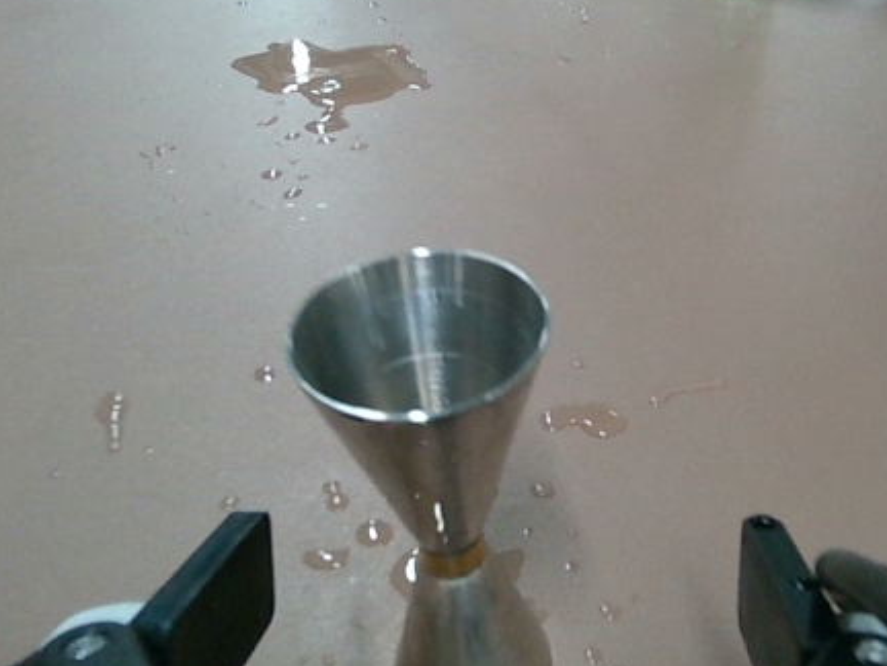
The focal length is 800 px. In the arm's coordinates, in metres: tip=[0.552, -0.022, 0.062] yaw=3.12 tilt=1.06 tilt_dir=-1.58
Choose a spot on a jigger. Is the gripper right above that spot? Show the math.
Jigger: at (415, 350)
Going straight down, the gripper lands at: (506, 558)
Gap right in the image ≈ -0.017 m
Gap up in the image ≈ 0.025 m
Image right, in the arm's axes = (cos(yaw), sin(yaw)) = (cos(3.12), sin(3.12)) = (-1.000, 0.022)
Image up, in the arm's axes = (-sin(yaw), cos(yaw)) = (-0.022, -1.000)
Move = gap right × image right + gap up × image up = -0.017 × (-1.000, 0.022) + 0.025 × (-0.022, -1.000) = (0.016, -0.025) m
Target = tip + move = (0.552, -0.022) + (0.016, -0.025) = (0.568, -0.047) m
Length of the move = √(0.016² + (-0.025)²) = 0.030 m
Lined up (within 0.02 m)? 0.030 ≥ 0.02, so no
